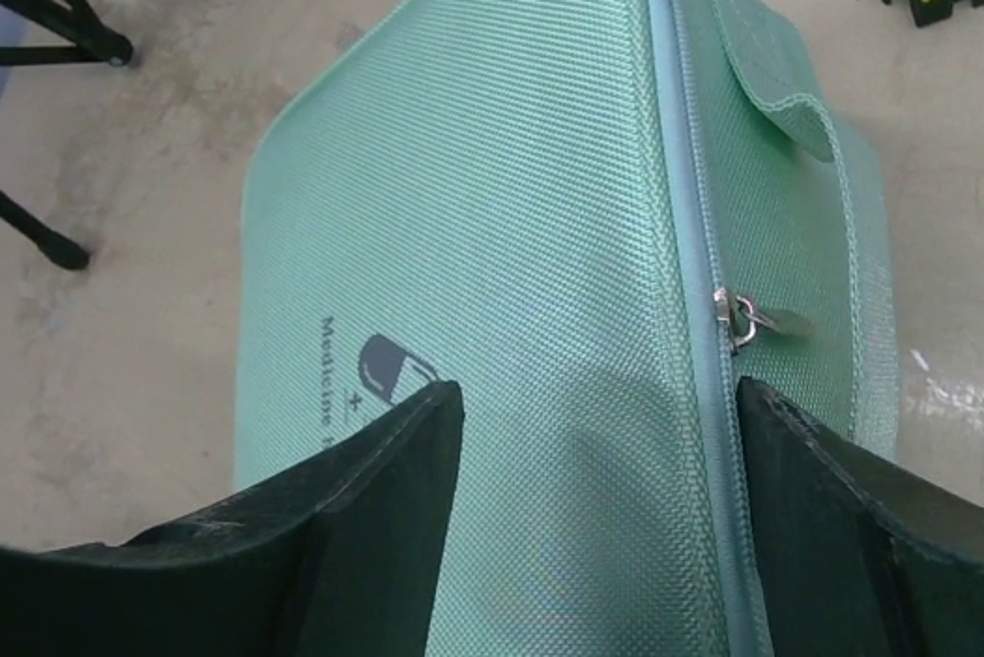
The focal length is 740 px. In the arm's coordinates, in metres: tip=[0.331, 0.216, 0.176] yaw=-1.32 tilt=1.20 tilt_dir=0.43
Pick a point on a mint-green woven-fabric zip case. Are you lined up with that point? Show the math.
Mint-green woven-fabric zip case: pixel (582, 143)
Going straight down, the gripper lands at: (602, 401)
Gap right in the picture ≈ -0.004 m
Gap up in the picture ≈ 0.059 m
Picture right, in the arm's axes = (cos(yaw), sin(yaw)) = (cos(-1.32), sin(-1.32)) = (0.248, -0.969)
Picture up, in the arm's axes = (-sin(yaw), cos(yaw)) = (0.969, 0.248)
Move = gap right × picture right + gap up × picture up = -0.004 × (0.248, -0.969) + 0.059 × (0.969, 0.248) = (0.056, 0.019) m
New position = tip + move = (0.331, 0.216) + (0.056, 0.019) = (0.387, 0.235) m
Length of the move = √(0.056² + 0.019²) = 0.059 m
Lined up (within 0.02 m)? 0.059 ≥ 0.02, so no
